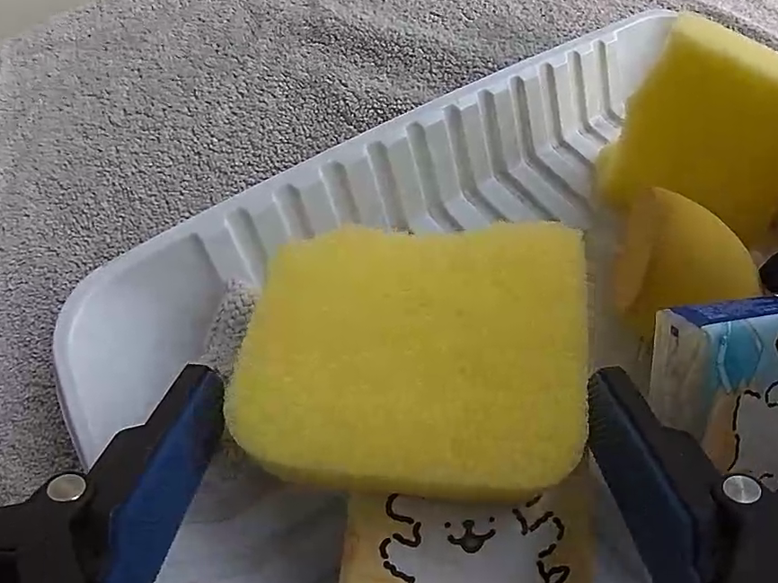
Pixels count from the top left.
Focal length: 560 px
(1) Ignore everything else; how wide is the yellow sponge at pixel (427, 366)? Roughly is fine. Tell me briefly.
Solution: Measured across, the yellow sponge at pixel (427, 366) comes to 7 centimeters.
(2) Find the distance between the yellow sponge at pixel (427, 366) and the camera. Roughly is fine. Tell me briefly.
Solution: In this image, the depth of the yellow sponge at pixel (427, 366) is roughly 10 centimeters.
